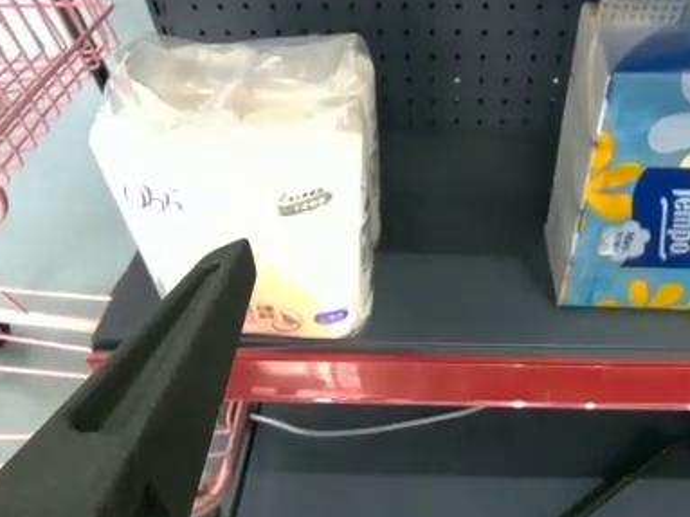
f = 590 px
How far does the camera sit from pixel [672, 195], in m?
0.358 metres
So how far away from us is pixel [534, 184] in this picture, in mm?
561 millimetres
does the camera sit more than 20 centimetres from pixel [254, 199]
yes
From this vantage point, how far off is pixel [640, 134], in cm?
33.3 centimetres
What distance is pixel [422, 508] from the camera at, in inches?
30.3 inches
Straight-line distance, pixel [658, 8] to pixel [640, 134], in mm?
74 millimetres
